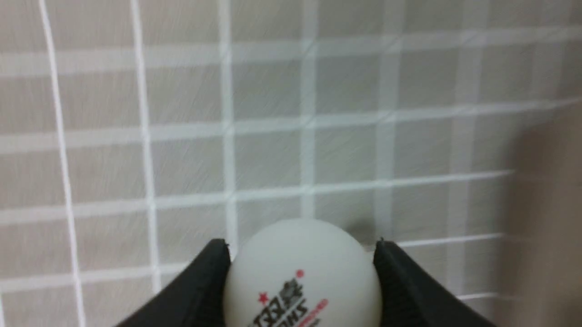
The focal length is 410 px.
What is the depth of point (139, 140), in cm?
25.5
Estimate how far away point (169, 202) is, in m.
0.258
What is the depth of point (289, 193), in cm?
26.6
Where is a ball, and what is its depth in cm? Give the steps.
Pixel: (303, 283)
Endpoints: (228, 272), (376, 272)
Apparent size = 376 - 228 = 148 px
Actual size ≈ 3.7 cm
Depth = focal length × actual size / apparent size = 410 × 3.7 / 148 = 10.2 cm
